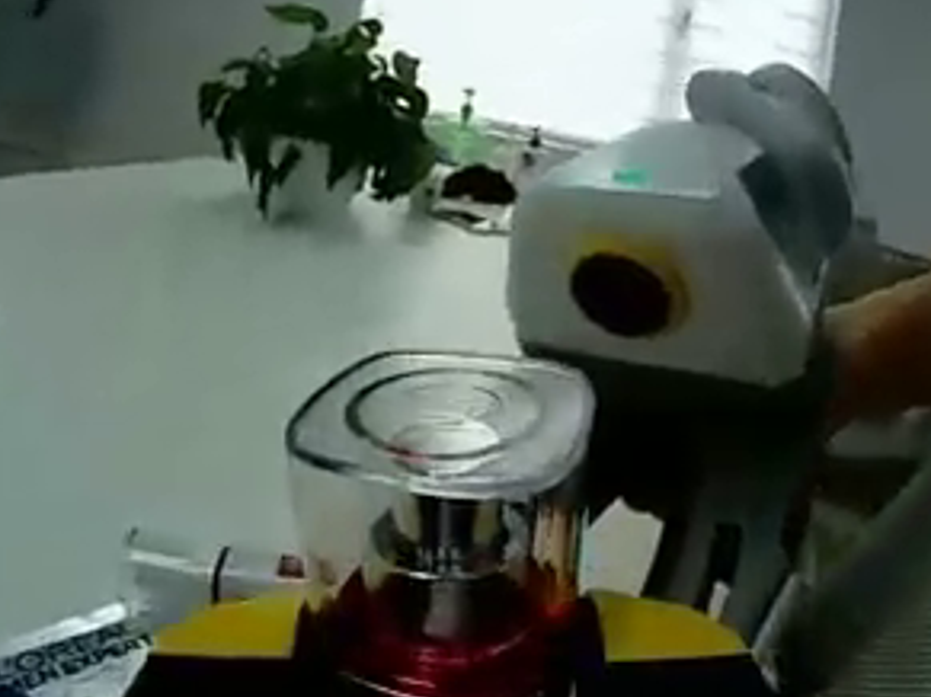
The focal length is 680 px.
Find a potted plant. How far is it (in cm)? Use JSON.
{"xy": [324, 116], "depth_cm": 91.5}
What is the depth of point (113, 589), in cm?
23.3
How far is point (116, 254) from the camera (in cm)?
68.9
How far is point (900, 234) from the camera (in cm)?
205.9
